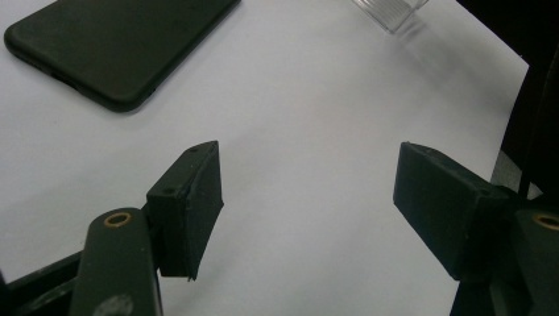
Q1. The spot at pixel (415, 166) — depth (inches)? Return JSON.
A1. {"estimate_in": 3.7}

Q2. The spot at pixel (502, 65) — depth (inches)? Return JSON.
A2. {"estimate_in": 16.1}

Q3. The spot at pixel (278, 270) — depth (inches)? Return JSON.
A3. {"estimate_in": 6.3}

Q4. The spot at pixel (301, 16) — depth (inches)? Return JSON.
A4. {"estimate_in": 11.0}

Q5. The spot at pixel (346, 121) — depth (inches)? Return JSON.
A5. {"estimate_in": 9.3}

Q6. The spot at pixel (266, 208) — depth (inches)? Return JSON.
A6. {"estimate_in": 6.9}

